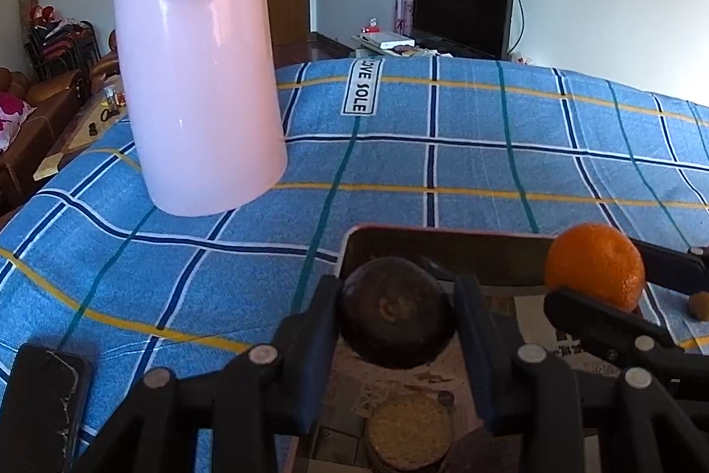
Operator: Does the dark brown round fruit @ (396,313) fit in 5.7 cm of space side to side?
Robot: yes
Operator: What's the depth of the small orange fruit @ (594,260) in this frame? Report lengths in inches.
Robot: 5 in
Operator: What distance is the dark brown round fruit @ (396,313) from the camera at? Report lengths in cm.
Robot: 10 cm
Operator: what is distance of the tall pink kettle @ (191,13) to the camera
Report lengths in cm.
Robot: 18 cm
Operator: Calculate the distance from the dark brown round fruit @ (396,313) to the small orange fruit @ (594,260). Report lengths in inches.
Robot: 3 in
